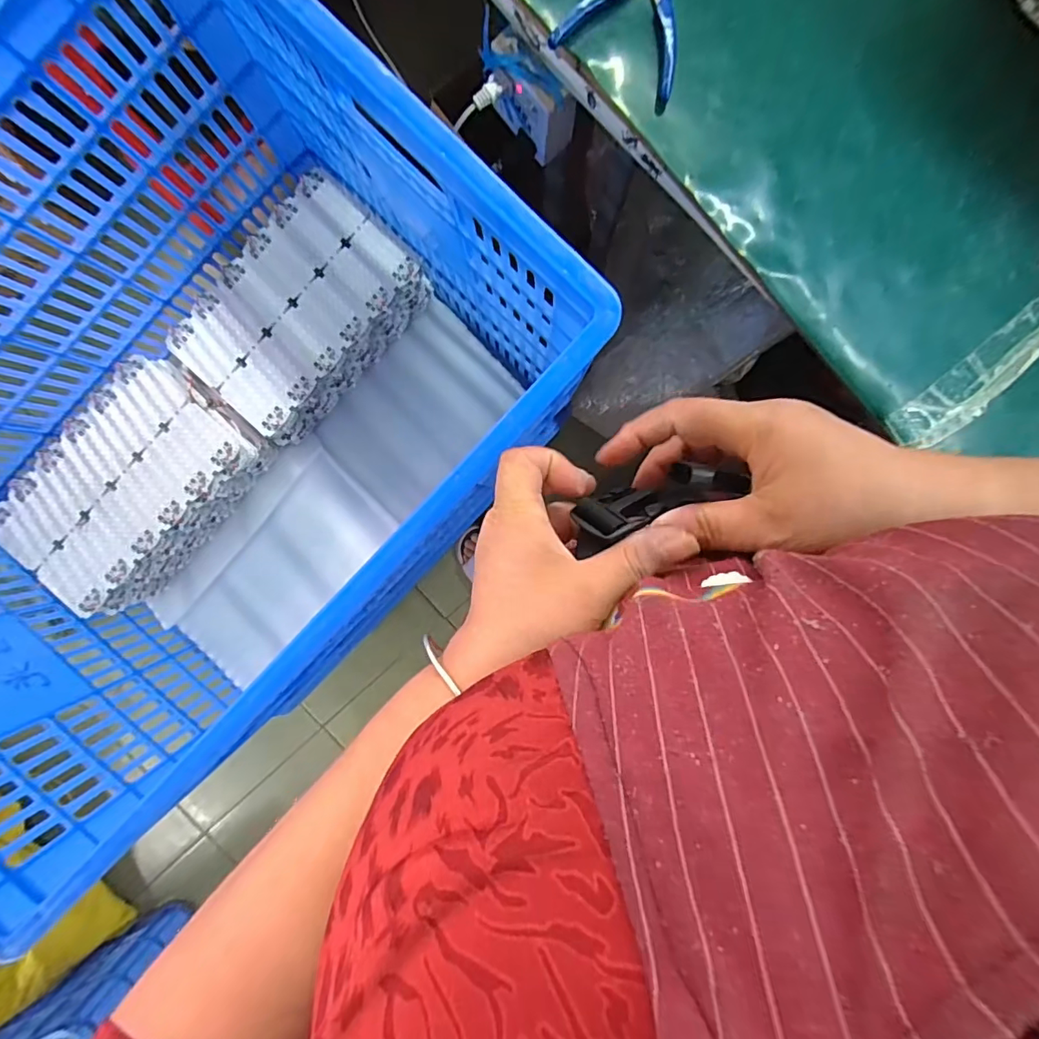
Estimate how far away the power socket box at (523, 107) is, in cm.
52.2
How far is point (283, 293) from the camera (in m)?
0.642
